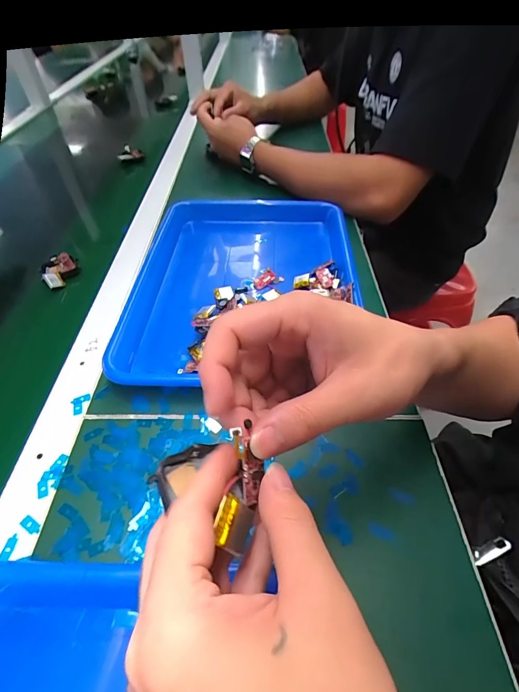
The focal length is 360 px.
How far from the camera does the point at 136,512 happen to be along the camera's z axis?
261mm

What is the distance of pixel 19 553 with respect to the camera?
0.24 meters

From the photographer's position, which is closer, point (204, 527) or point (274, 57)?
point (204, 527)

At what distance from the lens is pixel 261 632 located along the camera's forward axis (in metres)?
0.10

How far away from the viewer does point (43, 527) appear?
25.7 cm

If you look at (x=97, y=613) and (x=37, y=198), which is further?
(x=37, y=198)

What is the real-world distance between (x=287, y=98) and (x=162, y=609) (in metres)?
1.06

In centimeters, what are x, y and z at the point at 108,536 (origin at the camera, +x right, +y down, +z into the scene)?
(-10.7, 13.5, 25.3)

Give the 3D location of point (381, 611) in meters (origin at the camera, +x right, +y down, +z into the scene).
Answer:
(0.075, 0.165, 0.221)

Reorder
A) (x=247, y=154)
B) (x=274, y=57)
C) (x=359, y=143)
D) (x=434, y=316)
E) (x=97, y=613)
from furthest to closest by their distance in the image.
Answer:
(x=274, y=57)
(x=434, y=316)
(x=359, y=143)
(x=247, y=154)
(x=97, y=613)

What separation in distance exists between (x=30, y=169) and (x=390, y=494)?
1330 mm

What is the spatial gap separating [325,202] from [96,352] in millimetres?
368

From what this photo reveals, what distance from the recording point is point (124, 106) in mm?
2152

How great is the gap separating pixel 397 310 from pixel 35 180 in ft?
3.78

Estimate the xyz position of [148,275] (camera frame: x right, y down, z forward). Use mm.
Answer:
(-128, -81, 410)

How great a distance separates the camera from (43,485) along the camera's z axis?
0.28 metres

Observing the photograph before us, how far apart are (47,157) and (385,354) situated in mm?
1237

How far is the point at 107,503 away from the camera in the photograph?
0.880 feet

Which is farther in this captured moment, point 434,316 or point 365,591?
point 434,316

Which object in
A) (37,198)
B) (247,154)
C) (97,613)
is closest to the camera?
(97,613)

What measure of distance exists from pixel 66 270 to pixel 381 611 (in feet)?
1.56

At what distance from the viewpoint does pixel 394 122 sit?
1.740ft

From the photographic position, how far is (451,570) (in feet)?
0.77
